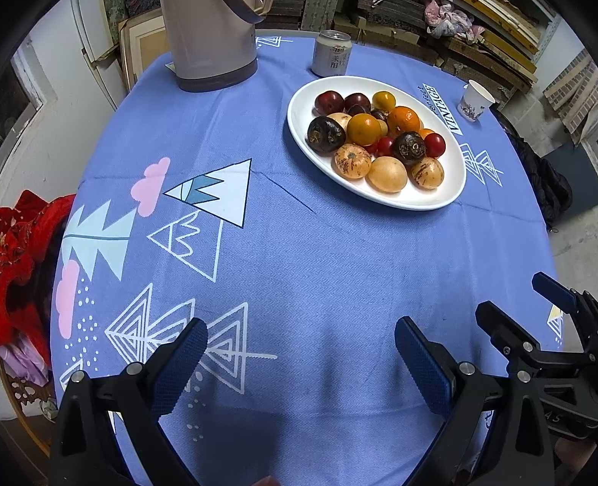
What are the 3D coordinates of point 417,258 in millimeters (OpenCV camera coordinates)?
(134, 17, 240)

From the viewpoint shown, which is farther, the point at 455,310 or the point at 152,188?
the point at 152,188

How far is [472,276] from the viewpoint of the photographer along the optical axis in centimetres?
23.9

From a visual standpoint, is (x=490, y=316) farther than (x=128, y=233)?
No

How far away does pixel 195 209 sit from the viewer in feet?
0.787

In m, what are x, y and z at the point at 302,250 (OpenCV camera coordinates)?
(0.004, 0.008, 0.233)

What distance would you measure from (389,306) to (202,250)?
0.198 meters

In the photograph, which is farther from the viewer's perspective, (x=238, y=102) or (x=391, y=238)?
(x=238, y=102)

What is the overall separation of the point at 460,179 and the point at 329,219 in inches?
7.61

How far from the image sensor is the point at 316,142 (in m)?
0.247

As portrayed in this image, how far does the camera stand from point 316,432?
6.62 inches

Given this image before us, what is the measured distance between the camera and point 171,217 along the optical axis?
23.4 cm

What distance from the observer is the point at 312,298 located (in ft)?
0.711

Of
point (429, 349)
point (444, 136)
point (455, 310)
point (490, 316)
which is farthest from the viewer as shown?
point (444, 136)

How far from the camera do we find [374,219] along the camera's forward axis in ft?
0.824

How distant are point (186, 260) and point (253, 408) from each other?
160mm

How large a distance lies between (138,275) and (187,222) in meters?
0.081

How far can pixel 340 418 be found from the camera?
17.5cm

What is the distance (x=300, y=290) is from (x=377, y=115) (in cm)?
25.4

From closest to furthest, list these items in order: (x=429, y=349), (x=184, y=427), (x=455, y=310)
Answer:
(x=429, y=349)
(x=184, y=427)
(x=455, y=310)

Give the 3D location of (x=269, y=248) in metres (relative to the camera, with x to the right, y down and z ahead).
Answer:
(-0.029, 0.005, 0.231)

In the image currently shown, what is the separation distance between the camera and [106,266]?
20.5 centimetres

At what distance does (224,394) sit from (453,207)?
0.355 metres
